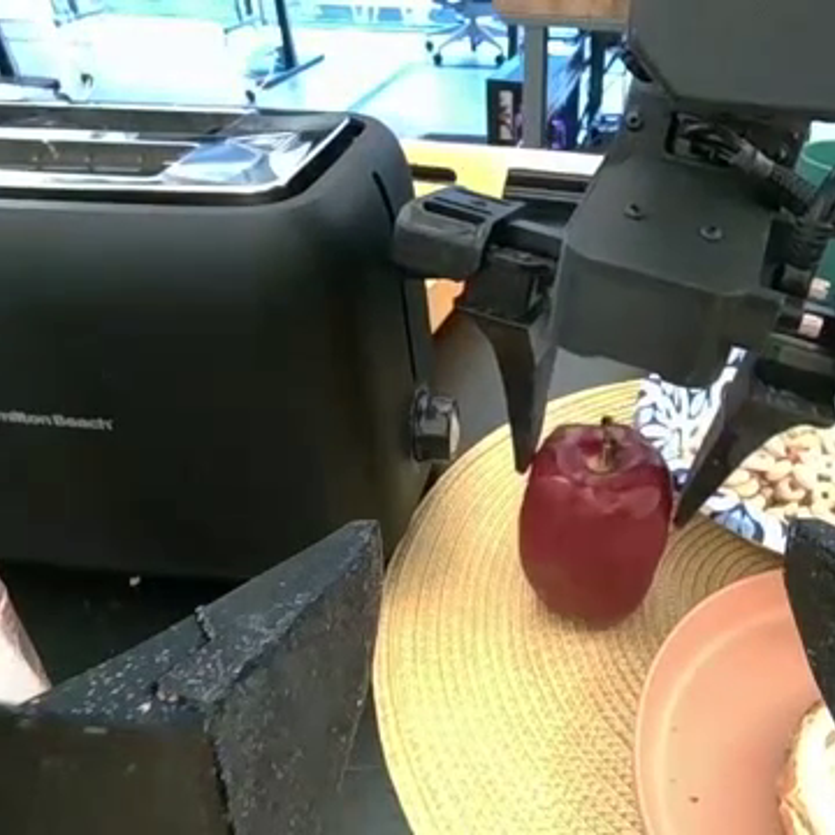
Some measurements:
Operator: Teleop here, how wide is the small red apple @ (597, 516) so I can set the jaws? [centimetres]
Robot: 5.9cm
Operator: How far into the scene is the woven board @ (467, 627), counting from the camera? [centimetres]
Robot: 32.2cm
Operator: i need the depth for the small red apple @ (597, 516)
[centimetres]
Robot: 27.7cm
